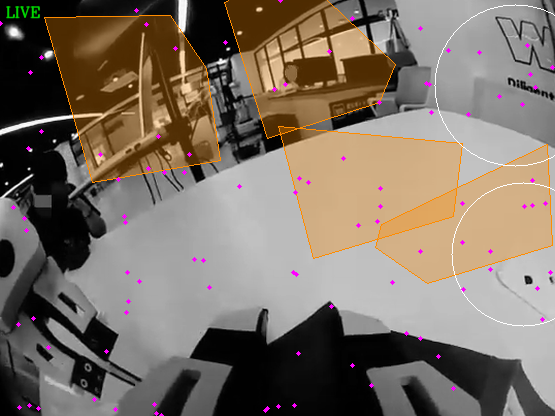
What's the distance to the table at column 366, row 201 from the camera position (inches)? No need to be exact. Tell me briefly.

Looks like 9 inches.

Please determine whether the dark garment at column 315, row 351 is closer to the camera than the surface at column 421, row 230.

yes

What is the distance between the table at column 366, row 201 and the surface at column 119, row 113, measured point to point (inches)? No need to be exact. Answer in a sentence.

My estimate is 237 inches.

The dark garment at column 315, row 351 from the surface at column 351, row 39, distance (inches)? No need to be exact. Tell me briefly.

~158 inches

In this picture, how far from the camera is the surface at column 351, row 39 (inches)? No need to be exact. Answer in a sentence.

Its depth is about 104 inches.

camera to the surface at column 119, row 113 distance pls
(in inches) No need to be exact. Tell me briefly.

About 156 inches.

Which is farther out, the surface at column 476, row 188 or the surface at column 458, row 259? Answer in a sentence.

The more distant is the surface at column 476, row 188.

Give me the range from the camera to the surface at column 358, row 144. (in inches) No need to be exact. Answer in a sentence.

It's roughly 16 inches from the lens.

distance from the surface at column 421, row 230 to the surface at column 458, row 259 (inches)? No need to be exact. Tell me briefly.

About 2 inches, straight-line.

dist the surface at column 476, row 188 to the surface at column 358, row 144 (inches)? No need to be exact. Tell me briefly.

Looks like 10 inches.

